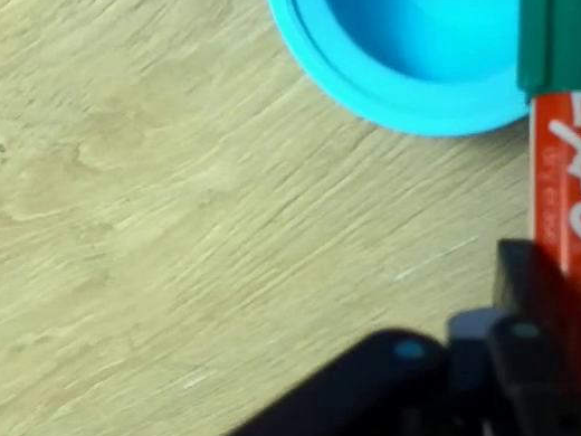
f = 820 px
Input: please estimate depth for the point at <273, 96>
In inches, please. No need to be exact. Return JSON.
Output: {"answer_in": 13}
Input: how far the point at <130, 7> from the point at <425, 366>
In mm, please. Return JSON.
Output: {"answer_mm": 261}
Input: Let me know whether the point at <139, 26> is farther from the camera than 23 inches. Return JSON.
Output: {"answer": false}
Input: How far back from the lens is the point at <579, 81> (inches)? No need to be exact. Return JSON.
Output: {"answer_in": 6}
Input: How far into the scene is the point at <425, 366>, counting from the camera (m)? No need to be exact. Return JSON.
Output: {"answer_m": 0.11}
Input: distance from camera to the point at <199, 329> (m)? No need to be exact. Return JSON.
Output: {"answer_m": 0.39}
